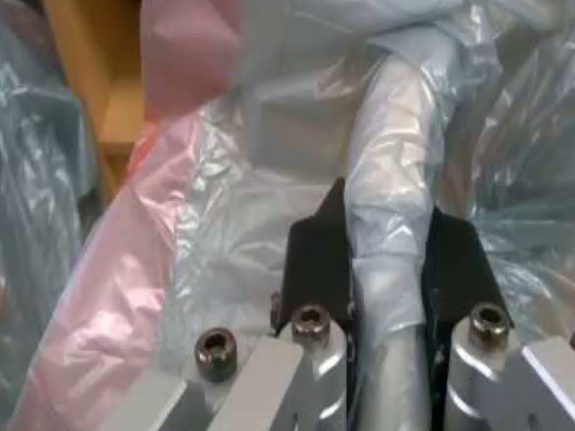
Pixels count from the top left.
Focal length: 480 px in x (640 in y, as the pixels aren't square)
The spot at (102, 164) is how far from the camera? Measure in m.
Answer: 0.480
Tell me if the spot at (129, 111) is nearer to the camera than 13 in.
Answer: no
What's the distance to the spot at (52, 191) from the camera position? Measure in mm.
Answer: 411
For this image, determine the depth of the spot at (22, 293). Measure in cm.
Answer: 36.8
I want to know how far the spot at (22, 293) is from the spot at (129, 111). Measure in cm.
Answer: 18.2
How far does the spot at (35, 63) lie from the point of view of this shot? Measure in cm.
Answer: 43.7
